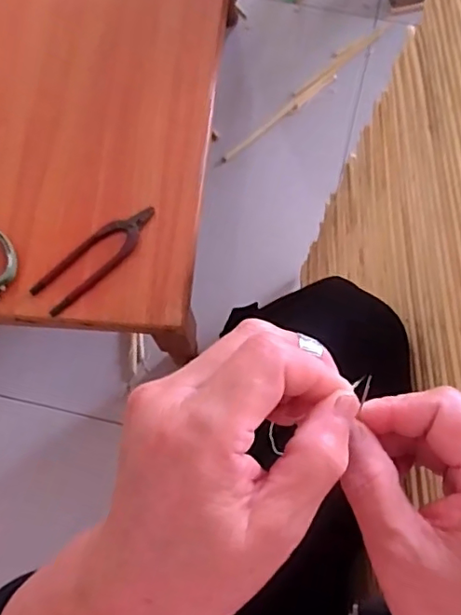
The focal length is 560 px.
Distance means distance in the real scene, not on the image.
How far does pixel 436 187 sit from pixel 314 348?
0.273 meters

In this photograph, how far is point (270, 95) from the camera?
1.079m

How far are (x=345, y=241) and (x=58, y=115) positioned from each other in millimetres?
375

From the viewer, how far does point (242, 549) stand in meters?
0.177

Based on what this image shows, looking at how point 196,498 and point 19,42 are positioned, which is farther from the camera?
point 19,42

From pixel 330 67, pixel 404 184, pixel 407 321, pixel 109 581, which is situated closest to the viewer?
pixel 109 581

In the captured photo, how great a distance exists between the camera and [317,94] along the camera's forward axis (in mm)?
954

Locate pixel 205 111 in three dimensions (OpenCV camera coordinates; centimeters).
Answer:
(-2.7, -22.7, 67.8)

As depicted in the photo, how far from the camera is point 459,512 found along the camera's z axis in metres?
0.191

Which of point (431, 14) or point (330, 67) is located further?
point (330, 67)

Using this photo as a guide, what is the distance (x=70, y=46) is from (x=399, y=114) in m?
0.432

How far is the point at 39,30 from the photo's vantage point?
2.460 ft

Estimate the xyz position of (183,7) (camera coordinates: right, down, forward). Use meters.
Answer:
(-0.055, -0.373, 0.737)

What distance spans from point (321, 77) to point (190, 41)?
0.332 meters

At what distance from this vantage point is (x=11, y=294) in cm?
61.7

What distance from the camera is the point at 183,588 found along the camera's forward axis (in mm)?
183

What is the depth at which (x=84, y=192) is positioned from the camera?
66.8 cm

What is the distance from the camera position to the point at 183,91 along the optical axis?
2.262 ft

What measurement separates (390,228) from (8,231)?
16.24 inches

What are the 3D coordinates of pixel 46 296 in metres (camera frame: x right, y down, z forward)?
(-0.193, -0.010, 0.617)

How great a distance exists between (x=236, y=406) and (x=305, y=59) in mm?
1021

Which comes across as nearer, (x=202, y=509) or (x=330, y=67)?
(x=202, y=509)

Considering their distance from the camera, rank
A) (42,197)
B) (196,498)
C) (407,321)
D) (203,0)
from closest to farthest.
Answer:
(196,498) → (407,321) → (42,197) → (203,0)
